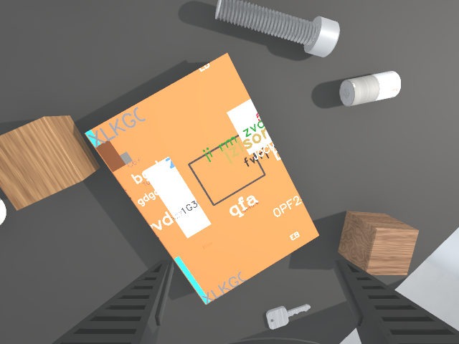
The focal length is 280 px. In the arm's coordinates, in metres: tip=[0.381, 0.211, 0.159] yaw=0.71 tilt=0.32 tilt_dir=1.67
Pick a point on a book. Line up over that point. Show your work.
Book: pixel (206, 178)
Spot straight below the gripper: (215, 189)
Gap right in the image ≈ -0.009 m
Gap up in the image ≈ 0.010 m
Image right, in the arm's axes = (cos(yaw), sin(yaw)) = (cos(0.71), sin(0.71)) = (0.758, 0.652)
Image up, in the arm's axes = (-sin(yaw), cos(yaw)) = (-0.652, 0.758)
Move = gap right * image right + gap up * image up = -0.009 * (0.758, 0.652) + 0.010 * (-0.652, 0.758) = (-0.013, 0.002) m
Target = tip + move = (0.381, 0.211) + (-0.013, 0.002) = (0.368, 0.213) m
Length of the move = sqrt((-0.013)^2 + 0.002^2) = 0.013 m
Already lined up (within 0.02 m)? 0.013 < 0.02, so yes
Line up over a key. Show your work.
Key: pixel (283, 315)
Spot straight below the gripper: (215, 189)
Gap right in the image ≈ 0.081 m
Gap up in the image ≈ -0.166 m
Image right, in the arm's axes = (cos(yaw), sin(yaw)) = (cos(0.71), sin(0.71)) = (0.758, 0.652)
Image up, in the arm's axes = (-sin(yaw), cos(yaw)) = (-0.652, 0.758)
Move = gap right * image right + gap up * image up = 0.081 * (0.758, 0.652) + (-0.166) * (-0.652, 0.758) = (0.170, -0.073) m
Target = tip + move = (0.381, 0.211) + (0.170, -0.073) = (0.551, 0.138) m
Length of the move = sqrt(0.170^2 + (-0.073)^2) = 0.185 m
Already lined up (within 0.02 m)? 0.185 >= 0.02, so no
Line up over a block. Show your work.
Block: pixel (43, 160)
Spot straight below the gripper: (215, 189)
Gap right in the image ≈ -0.130 m
Gap up in the image ≈ 0.036 m
Image right, in the arm's axes = (cos(yaw), sin(yaw)) = (cos(0.71), sin(0.71)) = (0.758, 0.652)
Image up, in the arm's axes = (-sin(yaw), cos(yaw)) = (-0.652, 0.758)
Move = gap right * image right + gap up * image up = -0.130 * (0.758, 0.652) + 0.036 * (-0.652, 0.758) = (-0.122, -0.057) m
Target = tip + move = (0.381, 0.211) + (-0.122, -0.057) = (0.259, 0.154) m
Length of the move = sqrt((-0.122)^2 + (-0.057)^2) = 0.135 m
Already lined up (within 0.02 m)? 0.135 >= 0.02, so no
